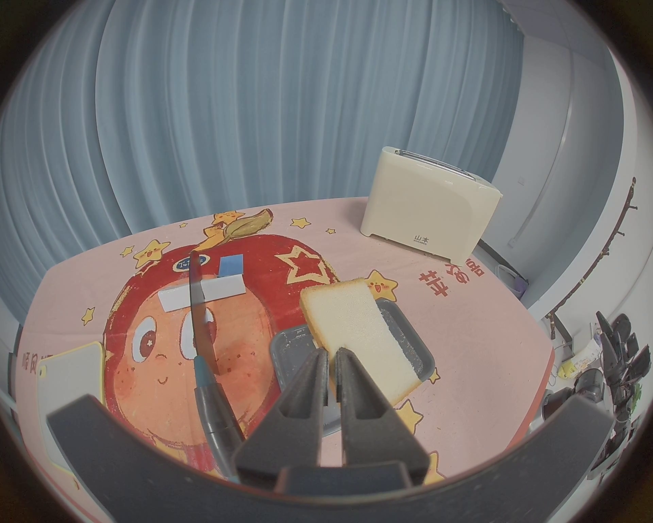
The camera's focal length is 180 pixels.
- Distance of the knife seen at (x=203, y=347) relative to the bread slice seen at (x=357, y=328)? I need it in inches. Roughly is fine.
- 5 in
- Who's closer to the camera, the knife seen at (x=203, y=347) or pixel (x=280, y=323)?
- the knife seen at (x=203, y=347)
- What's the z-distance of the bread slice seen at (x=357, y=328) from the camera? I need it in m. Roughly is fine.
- 0.09 m
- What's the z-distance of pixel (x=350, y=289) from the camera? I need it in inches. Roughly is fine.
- 4 in
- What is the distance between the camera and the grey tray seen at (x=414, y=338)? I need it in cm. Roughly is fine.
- 19 cm
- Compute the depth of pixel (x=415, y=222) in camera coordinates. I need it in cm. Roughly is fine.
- 29 cm
